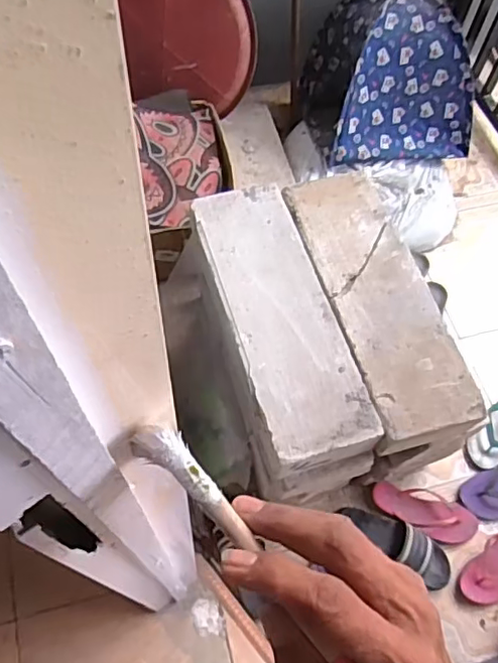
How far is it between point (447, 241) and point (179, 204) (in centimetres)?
83.1

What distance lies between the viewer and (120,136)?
137 mm

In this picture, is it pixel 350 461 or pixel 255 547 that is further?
pixel 350 461

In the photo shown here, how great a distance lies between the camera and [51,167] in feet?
0.429

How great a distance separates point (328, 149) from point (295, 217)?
0.552 meters

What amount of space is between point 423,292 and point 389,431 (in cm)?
30.9

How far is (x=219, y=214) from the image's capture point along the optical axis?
123.5 centimetres

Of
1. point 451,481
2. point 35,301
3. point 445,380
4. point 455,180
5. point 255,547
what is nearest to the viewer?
point 35,301

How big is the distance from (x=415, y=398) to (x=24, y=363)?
98.0 centimetres

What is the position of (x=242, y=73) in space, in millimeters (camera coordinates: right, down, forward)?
(-18, -718, 1644)

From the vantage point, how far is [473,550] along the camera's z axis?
1310 mm

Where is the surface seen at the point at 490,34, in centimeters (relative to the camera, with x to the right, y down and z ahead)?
(77.6, -95.3, 191.3)

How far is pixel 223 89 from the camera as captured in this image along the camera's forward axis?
165.9 centimetres

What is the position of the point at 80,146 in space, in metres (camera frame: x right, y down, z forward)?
(-0.038, -0.041, 0.132)

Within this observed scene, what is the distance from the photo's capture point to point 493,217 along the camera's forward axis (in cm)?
185.7

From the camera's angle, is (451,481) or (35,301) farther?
(451,481)

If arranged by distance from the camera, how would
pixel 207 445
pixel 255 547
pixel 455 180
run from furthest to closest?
pixel 455 180, pixel 207 445, pixel 255 547

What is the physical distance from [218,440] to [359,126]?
996mm

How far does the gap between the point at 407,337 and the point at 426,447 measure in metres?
0.228

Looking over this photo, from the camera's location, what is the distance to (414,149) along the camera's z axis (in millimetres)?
1755

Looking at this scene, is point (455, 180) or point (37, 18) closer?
point (37, 18)

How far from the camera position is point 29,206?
134 mm

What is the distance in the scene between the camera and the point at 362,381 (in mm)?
1069
